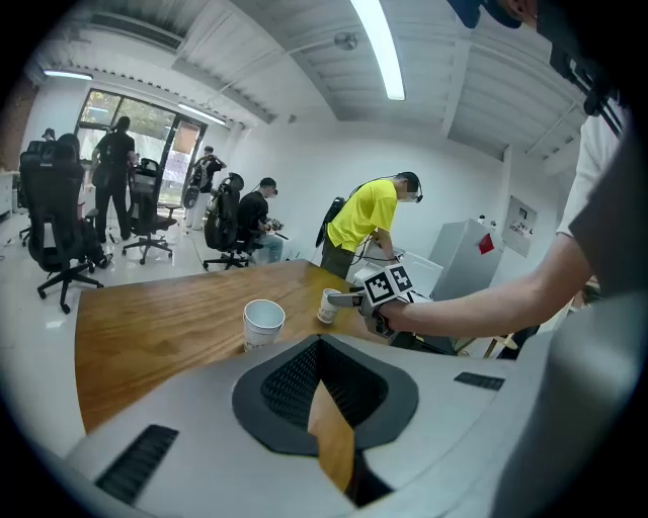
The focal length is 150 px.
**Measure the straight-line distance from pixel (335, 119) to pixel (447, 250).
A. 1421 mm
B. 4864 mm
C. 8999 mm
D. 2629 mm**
D. 2629 mm

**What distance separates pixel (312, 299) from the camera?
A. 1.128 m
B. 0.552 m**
B. 0.552 m

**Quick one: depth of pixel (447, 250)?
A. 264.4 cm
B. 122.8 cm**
B. 122.8 cm

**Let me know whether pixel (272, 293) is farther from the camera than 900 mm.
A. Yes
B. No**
B. No

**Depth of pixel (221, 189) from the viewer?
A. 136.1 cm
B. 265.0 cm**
A. 136.1 cm

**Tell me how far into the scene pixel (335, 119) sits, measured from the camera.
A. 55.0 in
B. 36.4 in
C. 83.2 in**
C. 83.2 in

